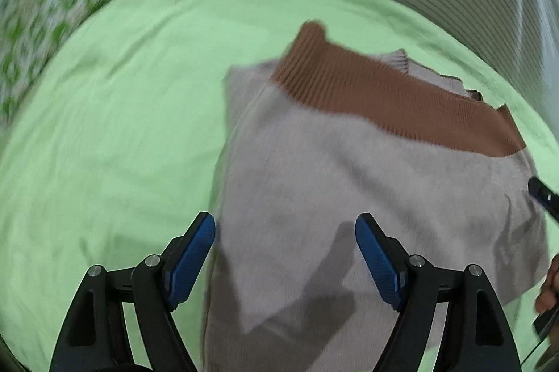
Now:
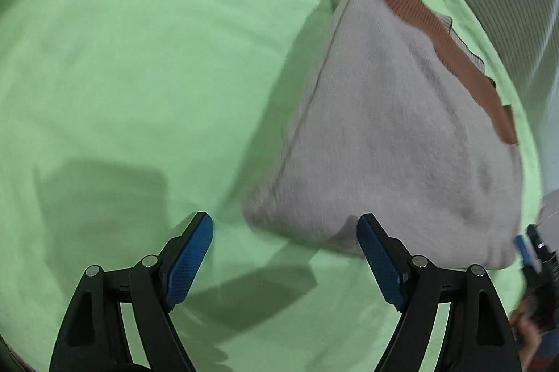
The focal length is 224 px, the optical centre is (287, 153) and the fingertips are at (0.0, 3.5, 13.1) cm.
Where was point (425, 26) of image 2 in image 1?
[366, 95]
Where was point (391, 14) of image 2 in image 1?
[306, 115]
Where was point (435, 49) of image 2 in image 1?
[378, 124]
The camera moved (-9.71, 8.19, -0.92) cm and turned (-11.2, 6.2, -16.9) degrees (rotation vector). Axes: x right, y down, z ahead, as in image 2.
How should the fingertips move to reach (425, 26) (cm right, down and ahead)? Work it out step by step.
In image 1: (366, 95)
Lens distortion: too large to triangulate
Depth by eye ≈ 19.1 cm
Right of the camera ≈ 16.1 cm
Down from the camera ≈ -14.8 cm
Offset = (right, down, depth) - fingertips = (16.1, -14.8, 19.1) - (0.0, 3.5, 13.1) = (16.1, -18.3, 6.0) cm
Between the fingers? no
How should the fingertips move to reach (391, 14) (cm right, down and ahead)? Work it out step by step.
In image 1: (306, 115)
Lens distortion: too large to triangulate
Depth by eye ≈ 17.0 cm
Right of the camera ≈ 10.2 cm
Down from the camera ≈ -13.7 cm
Offset = (right, down, depth) - fingertips = (10.2, -13.7, 17.0) - (0.0, 3.5, 13.1) = (10.2, -17.2, 3.9) cm
Between the fingers? no
